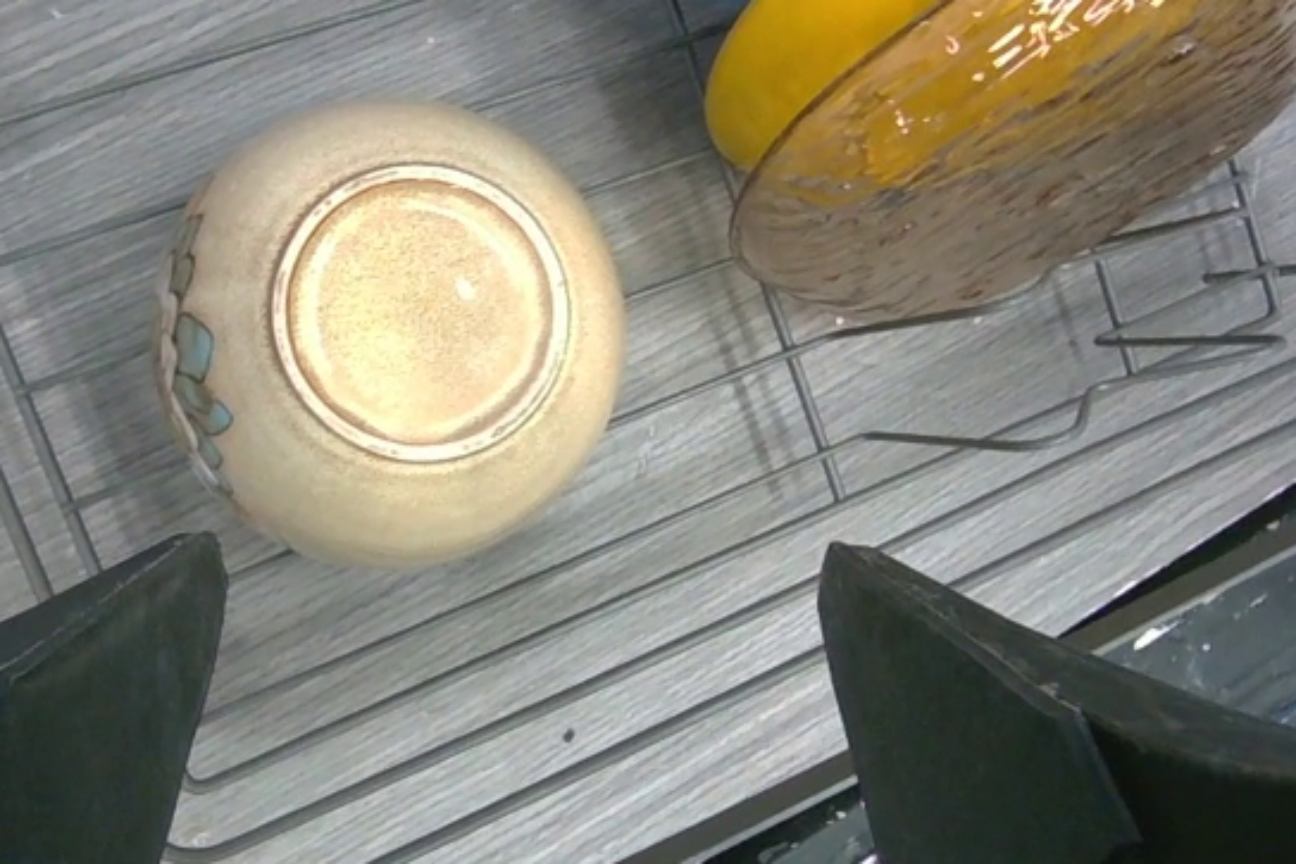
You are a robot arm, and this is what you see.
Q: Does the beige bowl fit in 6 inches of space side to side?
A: yep
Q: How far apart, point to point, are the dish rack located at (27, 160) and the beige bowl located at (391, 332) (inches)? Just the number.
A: 5.1
